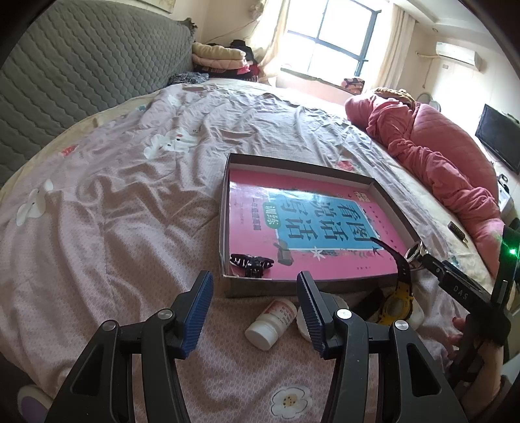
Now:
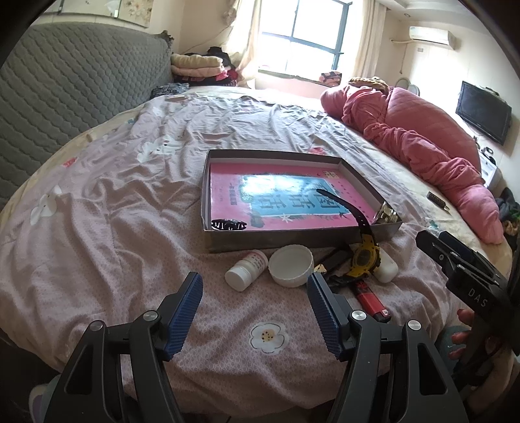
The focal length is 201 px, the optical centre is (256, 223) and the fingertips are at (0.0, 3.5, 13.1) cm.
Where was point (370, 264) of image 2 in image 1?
[401, 315]
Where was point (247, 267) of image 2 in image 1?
[273, 323]
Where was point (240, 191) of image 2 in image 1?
[264, 211]
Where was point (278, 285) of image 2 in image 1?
[306, 341]
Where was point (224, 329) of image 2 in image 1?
[243, 400]
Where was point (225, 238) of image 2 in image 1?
[247, 284]
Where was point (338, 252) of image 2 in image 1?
[371, 300]
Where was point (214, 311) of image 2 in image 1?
[230, 376]
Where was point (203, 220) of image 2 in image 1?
[220, 252]
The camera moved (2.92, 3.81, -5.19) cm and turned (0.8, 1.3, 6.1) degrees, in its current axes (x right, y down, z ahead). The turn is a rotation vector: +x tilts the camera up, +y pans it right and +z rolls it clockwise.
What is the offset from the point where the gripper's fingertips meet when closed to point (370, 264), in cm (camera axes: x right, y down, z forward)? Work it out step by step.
Match in image 1: (401, 315)
Lens distortion: too large to triangulate
Estimated depth: about 22.1 cm
Right of the camera: about 14.3 cm
Down from the camera: about 5.2 cm
From the fingertips = (right, down, depth) - fingertips = (14.3, 5.2, 22.1) - (0.0, 3.5, 13.1) = (14.3, 1.7, 9.0) cm
Between the fingers? no
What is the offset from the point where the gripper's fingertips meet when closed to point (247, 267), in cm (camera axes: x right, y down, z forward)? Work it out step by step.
Match in image 1: (273, 323)
Lens distortion: too large to triangulate
Estimated depth: about 20.0 cm
Right of the camera = (x - centre x) * depth / focal length = (247 - 256) * 20.0 / 201 = -0.9 cm
Down from the camera = (y - centre y) * depth / focal length = (267 - 223) * 20.0 / 201 = 4.4 cm
From the fingertips = (right, down, depth) - fingertips = (-0.9, 4.4, 20.0) - (0.0, 3.5, 13.1) = (-0.9, 0.9, 6.9) cm
Between the fingers? no
